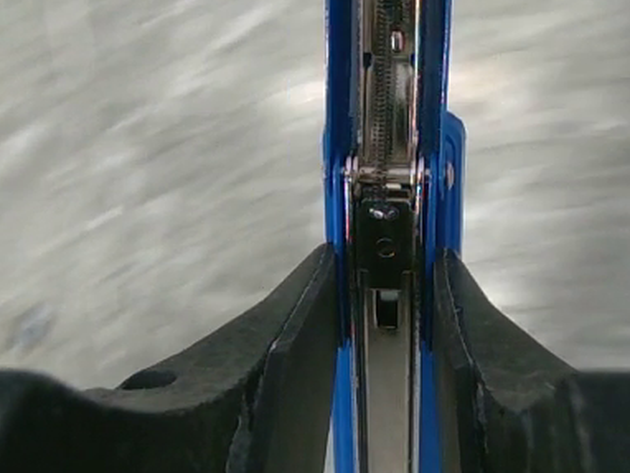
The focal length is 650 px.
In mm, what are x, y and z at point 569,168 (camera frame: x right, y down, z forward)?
(107, -28, 261)

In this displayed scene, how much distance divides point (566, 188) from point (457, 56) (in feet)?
0.245

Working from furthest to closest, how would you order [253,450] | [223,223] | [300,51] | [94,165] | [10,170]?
[10,170], [94,165], [223,223], [300,51], [253,450]

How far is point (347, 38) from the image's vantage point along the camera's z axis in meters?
0.124

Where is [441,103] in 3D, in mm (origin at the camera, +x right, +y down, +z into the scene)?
(26, -27, 128)

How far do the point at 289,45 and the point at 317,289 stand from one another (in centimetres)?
22.6

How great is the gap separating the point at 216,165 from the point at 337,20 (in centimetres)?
23.2

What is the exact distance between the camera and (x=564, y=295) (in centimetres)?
27.1

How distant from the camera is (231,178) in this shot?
346mm

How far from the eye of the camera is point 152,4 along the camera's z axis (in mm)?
353

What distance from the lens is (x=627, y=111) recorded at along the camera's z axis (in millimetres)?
245

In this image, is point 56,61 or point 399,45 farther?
point 56,61

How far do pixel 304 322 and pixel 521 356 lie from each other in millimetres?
34

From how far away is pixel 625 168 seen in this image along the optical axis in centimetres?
24.9

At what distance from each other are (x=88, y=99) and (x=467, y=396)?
0.362m

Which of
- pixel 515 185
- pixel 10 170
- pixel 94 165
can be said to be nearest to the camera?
pixel 515 185

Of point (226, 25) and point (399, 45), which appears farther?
point (226, 25)

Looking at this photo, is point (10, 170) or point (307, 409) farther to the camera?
point (10, 170)

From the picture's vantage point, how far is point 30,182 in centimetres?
41.9

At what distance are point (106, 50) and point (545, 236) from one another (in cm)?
26.0

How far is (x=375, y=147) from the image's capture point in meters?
0.126

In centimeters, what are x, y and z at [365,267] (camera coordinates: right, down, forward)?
(1.1, 0.6, 13.6)

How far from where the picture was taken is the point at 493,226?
0.281 meters
